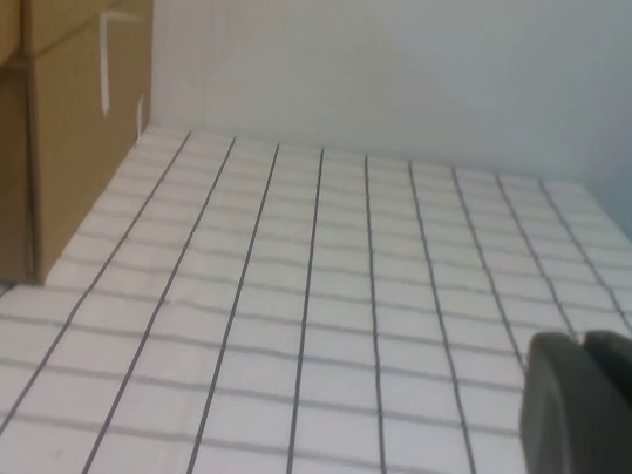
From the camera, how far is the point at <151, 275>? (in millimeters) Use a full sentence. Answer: Along the camera's viewing axis, the point at <151, 275> is 501 millimeters out.
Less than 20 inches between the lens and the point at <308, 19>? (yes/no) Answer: no
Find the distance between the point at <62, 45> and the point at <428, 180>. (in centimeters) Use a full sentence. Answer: As the crow flies, the point at <62, 45> to the point at <428, 180> is 41.5 centimeters.
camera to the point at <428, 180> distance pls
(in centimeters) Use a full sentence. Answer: In camera coordinates, the point at <428, 180> has a depth of 75.1 centimeters.
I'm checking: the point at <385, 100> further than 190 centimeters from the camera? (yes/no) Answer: no
